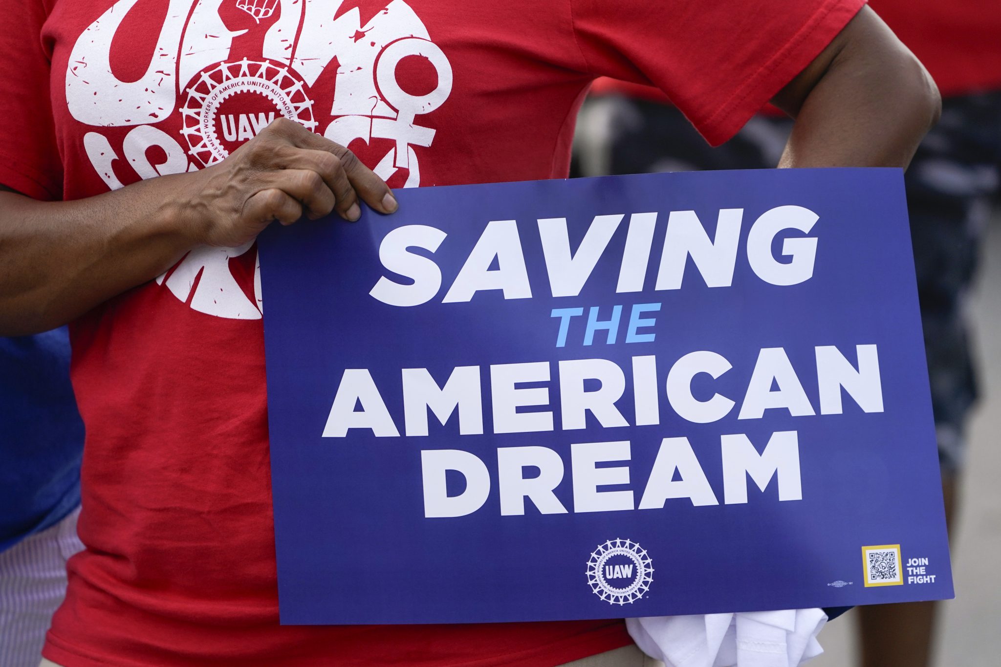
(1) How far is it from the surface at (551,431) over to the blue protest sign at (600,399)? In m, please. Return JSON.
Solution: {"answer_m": 0.039}
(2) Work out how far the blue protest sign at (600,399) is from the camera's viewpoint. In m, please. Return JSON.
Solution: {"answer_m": 1.078}
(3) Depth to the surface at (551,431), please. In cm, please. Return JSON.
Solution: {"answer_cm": 108.1}
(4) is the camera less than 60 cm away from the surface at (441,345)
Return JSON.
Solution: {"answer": false}
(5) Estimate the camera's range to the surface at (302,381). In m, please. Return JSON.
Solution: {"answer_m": 1.090}
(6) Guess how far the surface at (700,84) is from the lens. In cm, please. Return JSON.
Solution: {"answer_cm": 110.5}
